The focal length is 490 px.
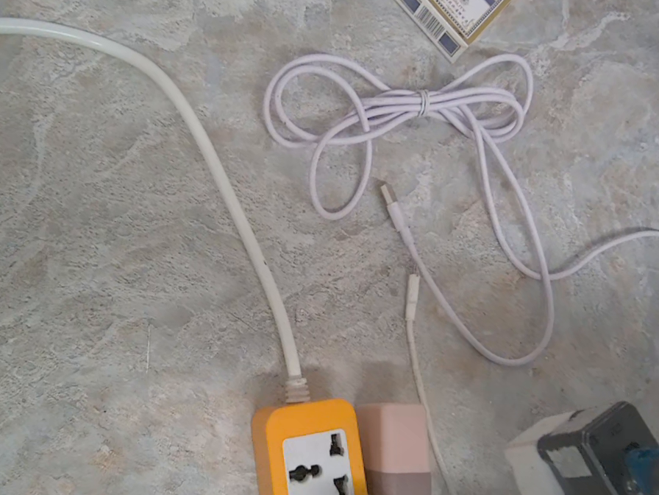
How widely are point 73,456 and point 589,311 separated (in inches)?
12.81

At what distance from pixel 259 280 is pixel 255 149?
72 mm

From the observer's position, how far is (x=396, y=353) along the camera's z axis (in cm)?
28.9

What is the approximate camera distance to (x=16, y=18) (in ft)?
0.85

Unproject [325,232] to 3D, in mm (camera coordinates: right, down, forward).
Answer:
(-4, -7, 292)

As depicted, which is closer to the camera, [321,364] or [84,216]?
[84,216]

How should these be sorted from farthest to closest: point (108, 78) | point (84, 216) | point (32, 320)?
point (108, 78)
point (84, 216)
point (32, 320)

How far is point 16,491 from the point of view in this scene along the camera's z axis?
8.08 inches

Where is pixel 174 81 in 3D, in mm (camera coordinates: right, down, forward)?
(-90, -87, 282)

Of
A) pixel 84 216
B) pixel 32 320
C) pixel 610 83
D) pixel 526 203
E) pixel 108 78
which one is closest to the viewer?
pixel 32 320

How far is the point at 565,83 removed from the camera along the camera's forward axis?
1.285ft

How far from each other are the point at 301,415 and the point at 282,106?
16.1cm

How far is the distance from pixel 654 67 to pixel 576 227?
16.4 centimetres

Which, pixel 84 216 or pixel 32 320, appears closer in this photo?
pixel 32 320

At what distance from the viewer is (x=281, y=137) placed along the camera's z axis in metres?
0.29

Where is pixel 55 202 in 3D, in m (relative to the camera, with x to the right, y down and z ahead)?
(-0.141, -0.021, 0.243)

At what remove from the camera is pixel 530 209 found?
34.6cm

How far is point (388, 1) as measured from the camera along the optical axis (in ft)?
1.15

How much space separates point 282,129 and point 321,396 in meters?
0.15

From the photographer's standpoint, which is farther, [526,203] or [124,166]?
[526,203]

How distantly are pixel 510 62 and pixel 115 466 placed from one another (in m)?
0.35

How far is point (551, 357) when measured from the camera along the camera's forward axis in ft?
1.07

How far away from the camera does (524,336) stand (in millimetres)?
323
